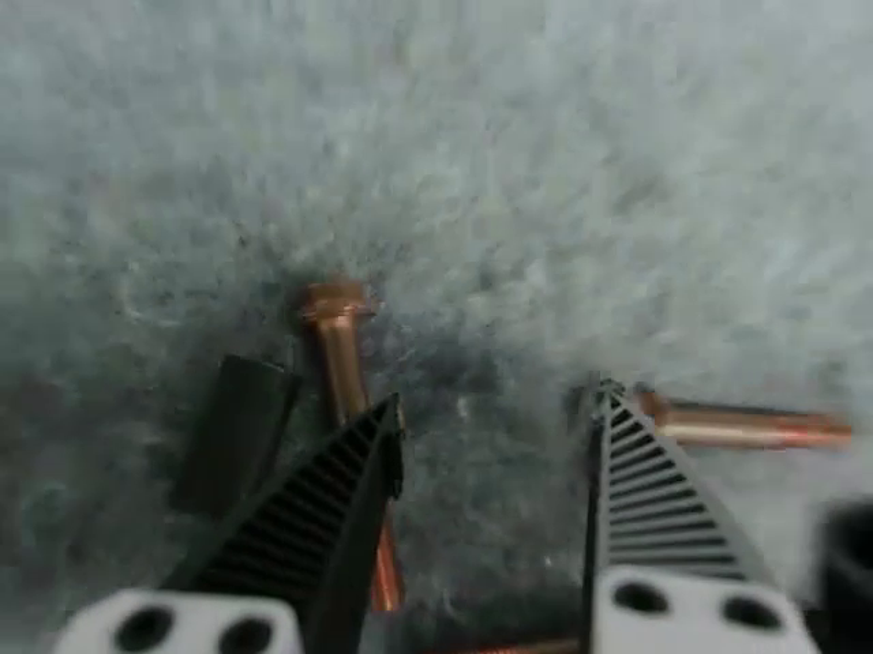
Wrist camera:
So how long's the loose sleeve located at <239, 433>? Best guess, 33 mm.
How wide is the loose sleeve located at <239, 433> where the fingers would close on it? It's about 18 mm across.
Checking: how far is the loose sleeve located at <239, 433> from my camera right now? The loose sleeve located at <239, 433> sits about 128 mm away.
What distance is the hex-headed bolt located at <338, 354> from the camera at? 139 mm from the camera.
